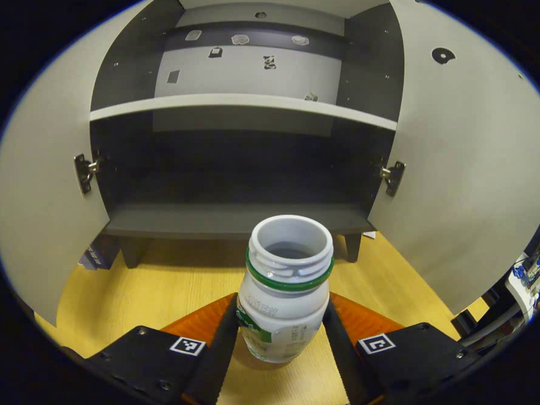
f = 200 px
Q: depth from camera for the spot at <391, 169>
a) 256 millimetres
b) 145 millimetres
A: a)
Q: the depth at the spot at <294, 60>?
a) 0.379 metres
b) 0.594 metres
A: a)
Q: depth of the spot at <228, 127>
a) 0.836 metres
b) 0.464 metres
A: b)
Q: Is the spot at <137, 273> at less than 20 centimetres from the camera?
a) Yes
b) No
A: b)
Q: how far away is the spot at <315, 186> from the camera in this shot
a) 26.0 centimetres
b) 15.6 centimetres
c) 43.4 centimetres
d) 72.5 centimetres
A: c)
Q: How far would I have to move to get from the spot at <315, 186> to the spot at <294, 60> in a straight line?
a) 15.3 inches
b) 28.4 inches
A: a)
